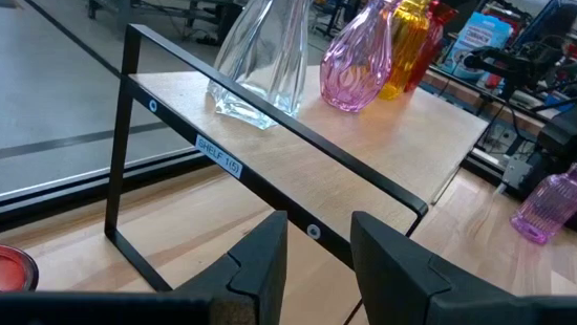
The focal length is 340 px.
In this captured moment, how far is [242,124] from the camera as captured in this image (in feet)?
0.712

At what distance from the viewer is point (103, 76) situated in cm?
239.6

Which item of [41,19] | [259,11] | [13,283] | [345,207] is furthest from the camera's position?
[41,19]

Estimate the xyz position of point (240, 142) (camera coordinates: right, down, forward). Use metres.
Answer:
(-0.027, -0.012, 0.197)

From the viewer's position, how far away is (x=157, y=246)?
0.980ft

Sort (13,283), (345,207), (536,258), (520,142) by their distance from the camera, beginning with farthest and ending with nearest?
(520,142) > (536,258) > (13,283) > (345,207)

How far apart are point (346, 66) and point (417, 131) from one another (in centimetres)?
9.5

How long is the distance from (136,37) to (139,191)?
0.191m

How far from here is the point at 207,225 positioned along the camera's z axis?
0.339 m

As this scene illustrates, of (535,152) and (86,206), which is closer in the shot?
(86,206)

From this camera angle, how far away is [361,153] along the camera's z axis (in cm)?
23.9

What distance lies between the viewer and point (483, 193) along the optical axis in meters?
0.625

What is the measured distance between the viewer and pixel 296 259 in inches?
13.26

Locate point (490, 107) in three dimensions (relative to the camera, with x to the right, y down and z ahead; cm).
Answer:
(96.1, -26.2, 159.7)

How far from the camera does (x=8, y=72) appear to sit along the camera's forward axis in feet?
6.698

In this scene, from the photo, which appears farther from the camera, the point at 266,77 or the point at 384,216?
the point at 266,77

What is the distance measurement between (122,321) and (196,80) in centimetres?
23.5

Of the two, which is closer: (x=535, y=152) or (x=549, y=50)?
(x=535, y=152)

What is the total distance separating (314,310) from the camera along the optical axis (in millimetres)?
292

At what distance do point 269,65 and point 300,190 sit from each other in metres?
0.085

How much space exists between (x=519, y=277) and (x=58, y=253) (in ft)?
1.690

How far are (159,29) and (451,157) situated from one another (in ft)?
11.904

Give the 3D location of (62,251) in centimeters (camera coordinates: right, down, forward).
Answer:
(-17.9, 7.0, 26.8)
